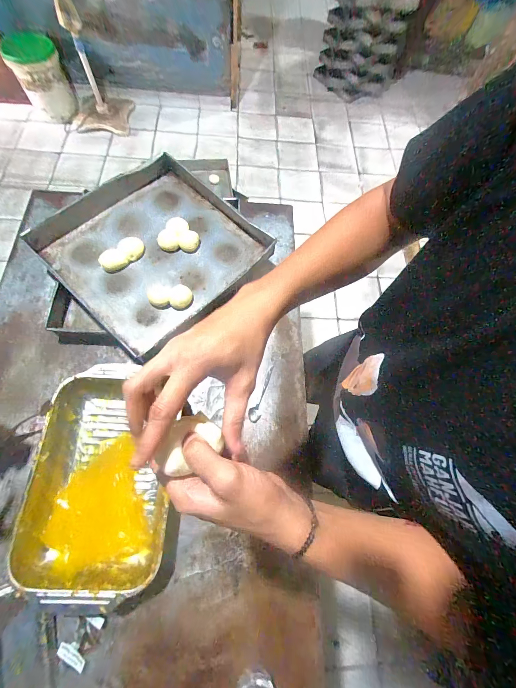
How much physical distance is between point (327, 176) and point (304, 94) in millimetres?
877

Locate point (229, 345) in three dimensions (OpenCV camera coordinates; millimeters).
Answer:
(-26, 1, 259)

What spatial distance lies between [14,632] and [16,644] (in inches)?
0.73

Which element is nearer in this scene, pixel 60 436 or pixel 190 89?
pixel 60 436

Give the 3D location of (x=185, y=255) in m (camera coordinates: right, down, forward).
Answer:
(-0.196, -0.240, 0.778)

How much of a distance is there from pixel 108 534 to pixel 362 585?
1.655 ft

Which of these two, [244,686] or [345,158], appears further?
[345,158]

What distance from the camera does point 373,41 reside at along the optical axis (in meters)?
1.792

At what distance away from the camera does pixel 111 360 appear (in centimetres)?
71.6

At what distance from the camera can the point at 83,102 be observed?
6.809 ft

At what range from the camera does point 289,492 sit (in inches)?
11.02

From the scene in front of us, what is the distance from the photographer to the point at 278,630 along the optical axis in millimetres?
551

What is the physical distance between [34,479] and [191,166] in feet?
5.007

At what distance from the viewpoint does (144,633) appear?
1.797 ft

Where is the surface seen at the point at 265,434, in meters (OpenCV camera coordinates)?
(0.018, 0.215, 0.679)

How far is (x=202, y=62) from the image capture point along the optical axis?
5.826 feet

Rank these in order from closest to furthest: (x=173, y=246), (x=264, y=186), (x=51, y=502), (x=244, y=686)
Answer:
(x=244, y=686) → (x=51, y=502) → (x=173, y=246) → (x=264, y=186)

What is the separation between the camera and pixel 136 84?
6.267ft

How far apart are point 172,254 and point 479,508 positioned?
0.777 metres

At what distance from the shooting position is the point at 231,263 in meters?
0.783

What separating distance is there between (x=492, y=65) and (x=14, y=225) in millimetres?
2540

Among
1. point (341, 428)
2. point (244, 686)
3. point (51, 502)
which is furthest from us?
point (51, 502)

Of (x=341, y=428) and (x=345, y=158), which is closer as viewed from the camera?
(x=341, y=428)
